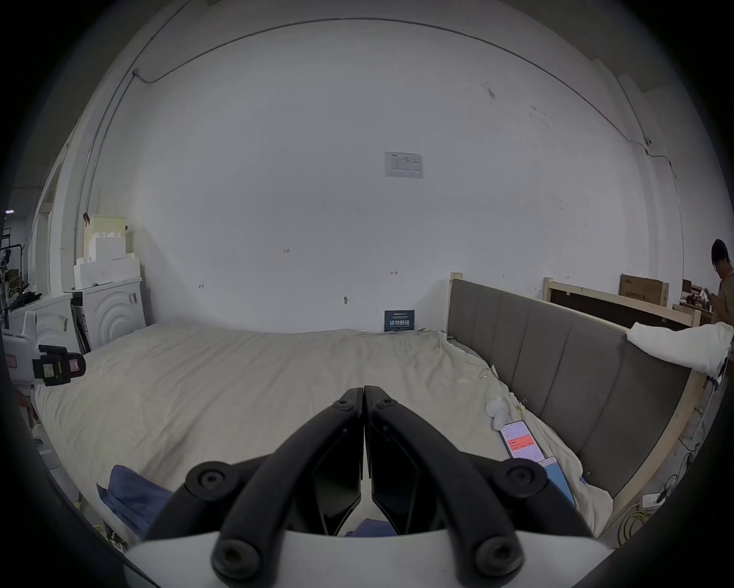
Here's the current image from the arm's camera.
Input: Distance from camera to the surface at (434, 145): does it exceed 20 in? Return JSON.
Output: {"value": true}
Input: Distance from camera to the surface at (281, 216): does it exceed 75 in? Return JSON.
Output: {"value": false}
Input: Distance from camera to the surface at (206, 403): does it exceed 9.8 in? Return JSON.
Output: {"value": true}
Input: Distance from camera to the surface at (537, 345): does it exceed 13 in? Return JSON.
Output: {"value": true}
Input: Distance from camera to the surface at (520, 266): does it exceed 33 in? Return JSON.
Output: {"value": true}
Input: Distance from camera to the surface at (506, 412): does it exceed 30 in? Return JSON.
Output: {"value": false}
